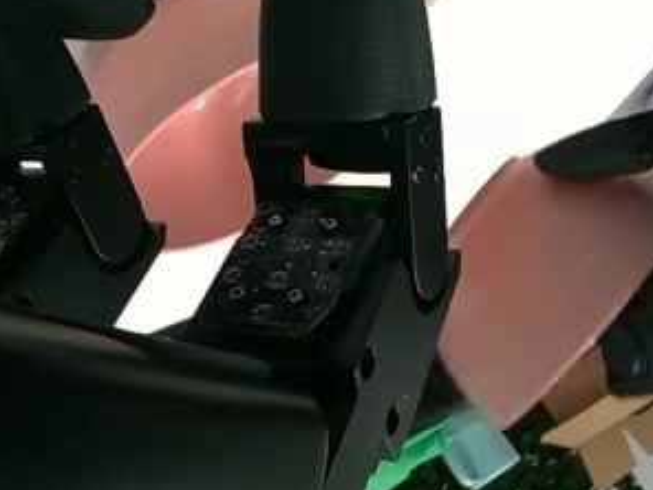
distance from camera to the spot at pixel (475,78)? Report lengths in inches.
20.1
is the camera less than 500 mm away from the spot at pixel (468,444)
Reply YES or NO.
NO.
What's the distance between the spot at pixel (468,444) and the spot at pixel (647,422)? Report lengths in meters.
1.435
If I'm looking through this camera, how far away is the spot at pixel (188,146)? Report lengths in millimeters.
337
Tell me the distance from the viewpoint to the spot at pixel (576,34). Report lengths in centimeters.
53.9
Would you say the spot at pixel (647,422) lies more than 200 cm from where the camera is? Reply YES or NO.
YES.
